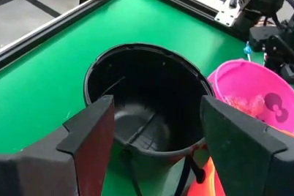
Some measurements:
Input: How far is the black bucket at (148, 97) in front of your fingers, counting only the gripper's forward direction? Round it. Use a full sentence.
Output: The forward offset of the black bucket at (148, 97) from the gripper's fingertips along the approach axis is 0.28 m.
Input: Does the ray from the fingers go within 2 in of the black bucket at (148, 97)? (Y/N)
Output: N.
